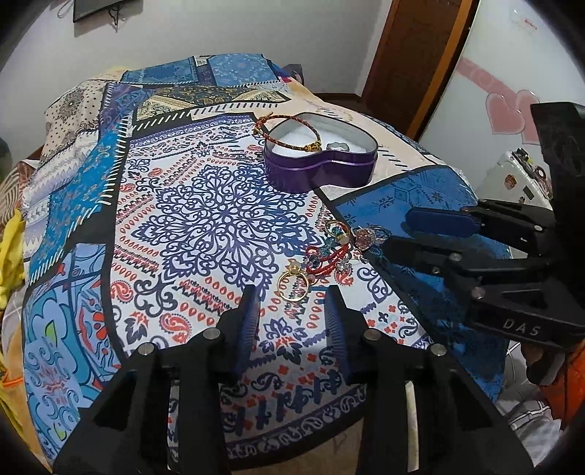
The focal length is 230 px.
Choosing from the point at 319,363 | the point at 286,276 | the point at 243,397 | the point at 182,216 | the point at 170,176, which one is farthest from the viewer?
the point at 170,176

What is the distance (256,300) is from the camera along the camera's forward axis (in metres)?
0.111

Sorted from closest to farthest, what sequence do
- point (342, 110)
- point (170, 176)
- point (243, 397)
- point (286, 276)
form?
point (243, 397) < point (286, 276) < point (170, 176) < point (342, 110)

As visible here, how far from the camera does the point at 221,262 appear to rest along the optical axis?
13.7 cm

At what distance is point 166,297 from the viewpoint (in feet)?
0.333

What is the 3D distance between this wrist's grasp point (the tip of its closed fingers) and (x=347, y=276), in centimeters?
3.7

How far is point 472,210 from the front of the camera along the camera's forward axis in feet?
0.398

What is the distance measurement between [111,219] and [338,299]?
0.165 metres

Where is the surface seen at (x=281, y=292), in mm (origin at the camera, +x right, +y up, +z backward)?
(-7, -34, -131)

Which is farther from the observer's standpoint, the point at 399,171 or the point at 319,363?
the point at 399,171

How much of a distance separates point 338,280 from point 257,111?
0.260m

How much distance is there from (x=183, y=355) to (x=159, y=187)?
6.42 inches

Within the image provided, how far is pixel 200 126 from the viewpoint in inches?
9.50

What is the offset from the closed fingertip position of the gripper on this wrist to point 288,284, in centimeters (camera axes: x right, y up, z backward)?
(-0.2, 0.5, -0.5)

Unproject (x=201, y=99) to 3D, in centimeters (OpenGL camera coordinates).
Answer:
(-13.4, 19.9, -26.6)

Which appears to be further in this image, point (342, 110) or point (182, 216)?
point (342, 110)

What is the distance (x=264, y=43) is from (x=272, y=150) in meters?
1.531

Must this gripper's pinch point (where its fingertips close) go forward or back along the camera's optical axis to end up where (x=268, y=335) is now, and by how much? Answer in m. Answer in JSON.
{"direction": "back", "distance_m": 0.022}

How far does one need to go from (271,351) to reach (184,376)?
5.6 centimetres

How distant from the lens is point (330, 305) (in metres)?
0.098

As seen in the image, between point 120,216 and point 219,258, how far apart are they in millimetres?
89

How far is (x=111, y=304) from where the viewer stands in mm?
88

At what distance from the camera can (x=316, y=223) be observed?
167 mm

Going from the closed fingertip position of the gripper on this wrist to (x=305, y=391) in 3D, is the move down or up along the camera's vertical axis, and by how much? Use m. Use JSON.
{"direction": "down", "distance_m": 0.040}

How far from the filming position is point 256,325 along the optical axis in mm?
106

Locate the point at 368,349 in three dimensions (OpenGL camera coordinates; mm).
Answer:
(25, -37, -64)

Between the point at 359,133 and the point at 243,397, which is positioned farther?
the point at 359,133
